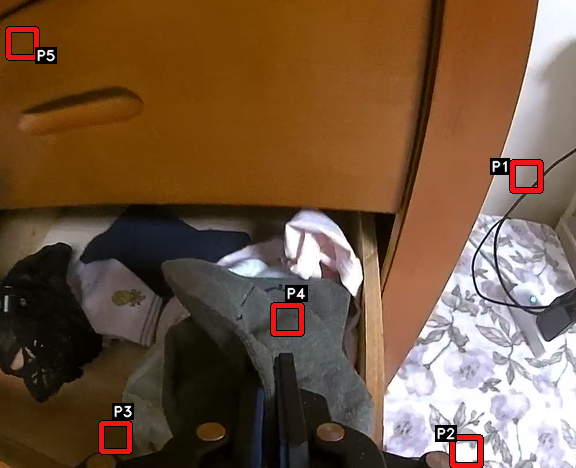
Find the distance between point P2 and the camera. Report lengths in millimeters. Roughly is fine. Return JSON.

{"value_mm": 318}

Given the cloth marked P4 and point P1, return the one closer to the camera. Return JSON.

{"value": "cloth marked P4"}

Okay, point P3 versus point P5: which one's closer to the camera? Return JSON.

{"value": "point P5"}

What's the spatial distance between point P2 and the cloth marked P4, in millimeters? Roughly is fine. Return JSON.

{"value_mm": 339}

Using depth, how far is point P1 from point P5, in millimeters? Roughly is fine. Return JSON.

{"value_mm": 733}

